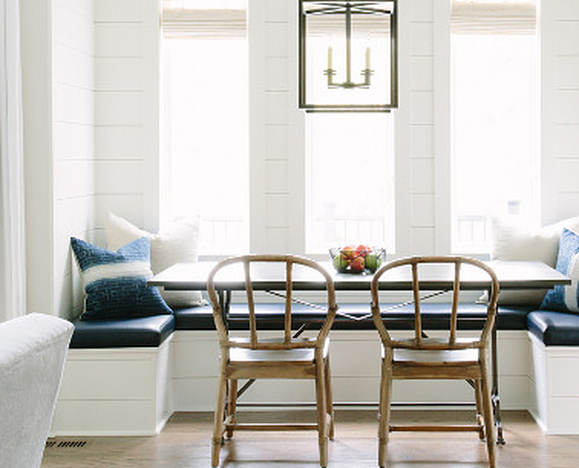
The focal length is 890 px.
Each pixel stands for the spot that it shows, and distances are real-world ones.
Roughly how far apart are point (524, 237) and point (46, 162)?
258 centimetres

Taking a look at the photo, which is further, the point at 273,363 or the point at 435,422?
the point at 435,422

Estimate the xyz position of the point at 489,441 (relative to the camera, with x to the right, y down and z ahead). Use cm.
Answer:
(86, 89, 385)

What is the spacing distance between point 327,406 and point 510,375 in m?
1.13

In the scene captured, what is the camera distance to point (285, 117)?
5082mm

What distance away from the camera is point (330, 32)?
4880 mm

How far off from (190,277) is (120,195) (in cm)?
119

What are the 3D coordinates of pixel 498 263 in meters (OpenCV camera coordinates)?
(1.08, 0.15, 4.55)

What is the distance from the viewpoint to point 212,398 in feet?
15.9

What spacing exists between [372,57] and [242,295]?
1886 millimetres

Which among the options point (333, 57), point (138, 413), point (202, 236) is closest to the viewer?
point (333, 57)

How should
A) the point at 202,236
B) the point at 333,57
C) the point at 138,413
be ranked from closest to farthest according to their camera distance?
the point at 333,57, the point at 138,413, the point at 202,236

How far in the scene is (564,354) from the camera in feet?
14.2

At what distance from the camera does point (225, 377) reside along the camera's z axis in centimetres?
387

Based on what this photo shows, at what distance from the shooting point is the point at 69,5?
461 cm

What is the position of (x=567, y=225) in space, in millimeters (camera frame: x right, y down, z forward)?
(1544, -47, 4874)

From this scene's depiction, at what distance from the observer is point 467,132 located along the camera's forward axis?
5.12 meters

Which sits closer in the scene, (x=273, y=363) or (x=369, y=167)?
(x=273, y=363)

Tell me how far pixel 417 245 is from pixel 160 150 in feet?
5.19

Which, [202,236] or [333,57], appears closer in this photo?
[333,57]

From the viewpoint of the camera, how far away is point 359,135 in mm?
5167

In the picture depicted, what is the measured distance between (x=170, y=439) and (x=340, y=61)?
2017 millimetres

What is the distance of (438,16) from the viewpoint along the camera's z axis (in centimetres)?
499
